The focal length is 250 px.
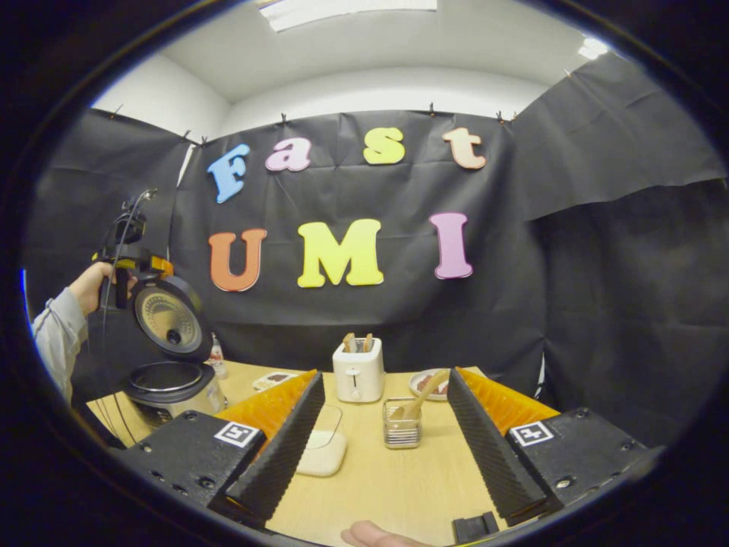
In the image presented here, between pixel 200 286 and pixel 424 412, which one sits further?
pixel 200 286

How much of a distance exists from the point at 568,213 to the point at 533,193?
204 mm

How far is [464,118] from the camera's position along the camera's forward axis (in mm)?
1001

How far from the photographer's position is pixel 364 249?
1.016 m

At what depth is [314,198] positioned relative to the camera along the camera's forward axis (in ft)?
3.411

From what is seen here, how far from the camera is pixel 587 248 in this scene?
599 millimetres

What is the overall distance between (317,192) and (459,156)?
2.321ft

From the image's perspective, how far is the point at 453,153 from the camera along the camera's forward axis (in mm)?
993

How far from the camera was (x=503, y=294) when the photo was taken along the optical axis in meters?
0.930

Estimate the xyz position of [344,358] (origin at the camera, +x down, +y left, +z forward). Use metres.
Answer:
(0.253, 0.056, 0.612)

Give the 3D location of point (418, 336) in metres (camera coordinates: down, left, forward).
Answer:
(0.294, -0.222, 0.965)

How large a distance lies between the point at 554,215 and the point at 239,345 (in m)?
1.536

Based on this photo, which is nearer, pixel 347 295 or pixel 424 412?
pixel 424 412

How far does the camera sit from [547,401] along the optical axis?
0.776 m

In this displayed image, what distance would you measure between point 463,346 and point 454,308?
0.651 feet

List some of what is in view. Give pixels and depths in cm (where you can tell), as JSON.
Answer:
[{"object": "white lidded container", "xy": [322, 450], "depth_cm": 35.5}, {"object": "white toaster", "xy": [358, 372], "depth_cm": 59.4}, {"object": "wooden spoon", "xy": [422, 391]}, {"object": "clear chopstick holder", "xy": [402, 427]}, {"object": "sleeve", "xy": [58, 334]}, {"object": "rice cooker", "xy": [166, 384]}]

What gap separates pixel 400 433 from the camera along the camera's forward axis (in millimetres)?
387

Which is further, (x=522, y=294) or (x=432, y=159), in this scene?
(x=432, y=159)
